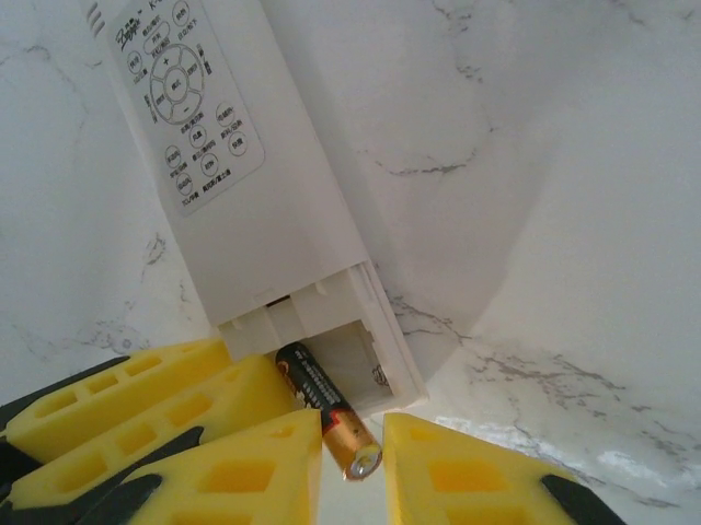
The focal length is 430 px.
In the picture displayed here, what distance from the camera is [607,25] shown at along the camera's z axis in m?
0.086

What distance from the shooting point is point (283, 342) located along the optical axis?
0.119 meters

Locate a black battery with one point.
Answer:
(323, 405)

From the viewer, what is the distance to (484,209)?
0.335 ft

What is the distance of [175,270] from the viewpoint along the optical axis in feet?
0.504

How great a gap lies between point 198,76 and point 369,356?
0.284 ft

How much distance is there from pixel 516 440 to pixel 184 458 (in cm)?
7.9

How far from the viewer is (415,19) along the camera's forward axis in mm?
103

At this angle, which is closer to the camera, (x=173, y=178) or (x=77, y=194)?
(x=173, y=178)

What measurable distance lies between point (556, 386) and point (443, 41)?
8.6 centimetres

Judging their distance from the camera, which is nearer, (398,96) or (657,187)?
(657,187)

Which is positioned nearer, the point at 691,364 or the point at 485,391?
the point at 691,364

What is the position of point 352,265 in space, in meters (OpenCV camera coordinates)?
(0.000, 0.000, 0.105)

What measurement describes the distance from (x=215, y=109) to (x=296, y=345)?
6.7 cm

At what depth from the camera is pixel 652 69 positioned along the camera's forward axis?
0.275 ft

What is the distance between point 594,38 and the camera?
8.7cm

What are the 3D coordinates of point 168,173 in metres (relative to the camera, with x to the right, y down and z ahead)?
(-0.052, -0.027, 0.123)

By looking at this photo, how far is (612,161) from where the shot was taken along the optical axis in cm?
8.9
